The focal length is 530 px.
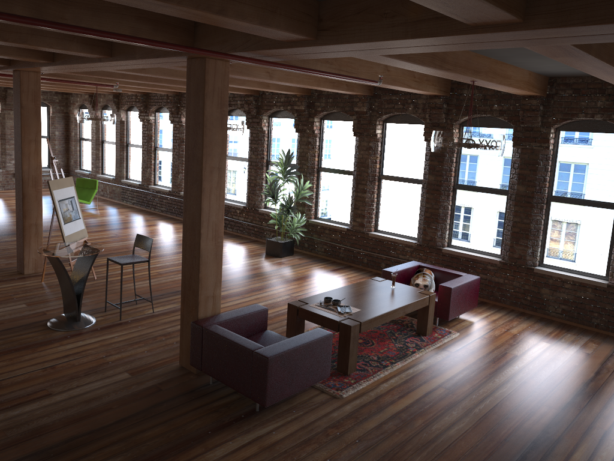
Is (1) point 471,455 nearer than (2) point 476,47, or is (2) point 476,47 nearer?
(2) point 476,47

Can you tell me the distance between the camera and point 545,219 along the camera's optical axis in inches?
304

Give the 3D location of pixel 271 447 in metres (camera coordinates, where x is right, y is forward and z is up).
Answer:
(-0.28, 4.18, -1.90)

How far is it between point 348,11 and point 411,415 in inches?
137

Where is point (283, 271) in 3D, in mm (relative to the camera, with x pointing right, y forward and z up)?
(-415, 9304, -1139)

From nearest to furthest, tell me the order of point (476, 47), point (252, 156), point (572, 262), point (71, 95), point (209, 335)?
point (476, 47)
point (209, 335)
point (572, 262)
point (252, 156)
point (71, 95)

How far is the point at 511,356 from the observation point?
622 cm

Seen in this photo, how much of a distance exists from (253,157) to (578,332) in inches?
280

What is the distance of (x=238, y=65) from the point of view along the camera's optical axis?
7013 mm

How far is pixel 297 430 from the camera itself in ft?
14.6

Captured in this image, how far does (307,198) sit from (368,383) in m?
5.67

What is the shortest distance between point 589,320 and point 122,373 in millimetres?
6030

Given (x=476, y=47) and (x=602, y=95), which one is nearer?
(x=476, y=47)

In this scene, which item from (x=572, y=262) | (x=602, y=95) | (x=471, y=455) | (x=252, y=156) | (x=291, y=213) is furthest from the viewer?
(x=252, y=156)

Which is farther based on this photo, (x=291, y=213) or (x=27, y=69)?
(x=291, y=213)

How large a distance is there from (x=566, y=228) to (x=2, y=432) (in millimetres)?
7101

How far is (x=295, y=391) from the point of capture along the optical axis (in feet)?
15.5

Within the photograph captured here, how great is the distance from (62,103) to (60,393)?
14576 mm

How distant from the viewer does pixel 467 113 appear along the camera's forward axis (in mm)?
8186

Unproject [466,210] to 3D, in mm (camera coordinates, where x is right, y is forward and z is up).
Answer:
(2568, 8536, -72)

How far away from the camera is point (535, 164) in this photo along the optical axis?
7.60 m

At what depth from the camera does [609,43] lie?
4094 millimetres

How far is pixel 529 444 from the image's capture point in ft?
14.6
